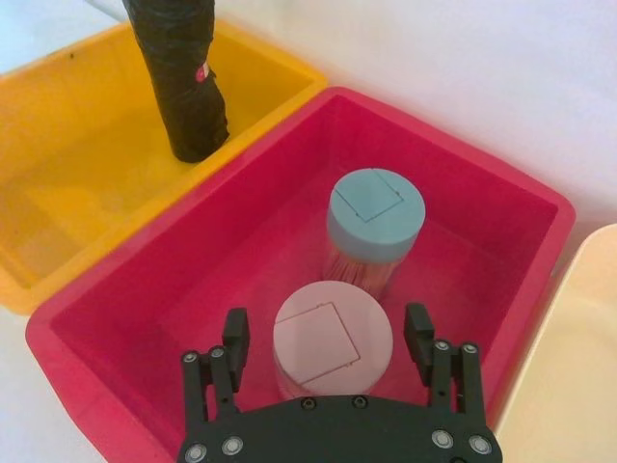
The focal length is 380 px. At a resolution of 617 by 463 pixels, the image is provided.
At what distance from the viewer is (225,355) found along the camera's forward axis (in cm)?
14.3

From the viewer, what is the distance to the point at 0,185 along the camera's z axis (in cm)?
31.5

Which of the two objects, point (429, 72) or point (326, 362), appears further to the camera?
point (429, 72)

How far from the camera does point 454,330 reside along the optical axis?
26.3cm

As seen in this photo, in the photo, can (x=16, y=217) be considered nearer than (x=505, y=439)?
No

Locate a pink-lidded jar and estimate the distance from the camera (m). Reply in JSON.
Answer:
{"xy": [334, 353], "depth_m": 0.160}

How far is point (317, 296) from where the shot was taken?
0.569ft

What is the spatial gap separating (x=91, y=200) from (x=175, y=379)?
0.563ft

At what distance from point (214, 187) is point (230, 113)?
0.16 m

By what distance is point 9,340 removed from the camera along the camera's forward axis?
0.811 ft

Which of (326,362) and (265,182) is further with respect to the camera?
(265,182)

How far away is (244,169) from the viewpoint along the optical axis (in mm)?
249

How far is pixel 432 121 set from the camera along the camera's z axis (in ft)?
0.94

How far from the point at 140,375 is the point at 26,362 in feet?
0.24

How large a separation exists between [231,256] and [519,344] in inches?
7.62

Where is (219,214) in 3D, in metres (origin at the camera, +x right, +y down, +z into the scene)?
(-0.060, -0.011, 0.251)

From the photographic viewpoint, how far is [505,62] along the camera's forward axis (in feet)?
0.75

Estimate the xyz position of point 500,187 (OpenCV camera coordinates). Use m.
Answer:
(0.128, -0.030, 0.253)

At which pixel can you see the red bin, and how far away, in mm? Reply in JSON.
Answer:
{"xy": [454, 145], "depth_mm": 262}
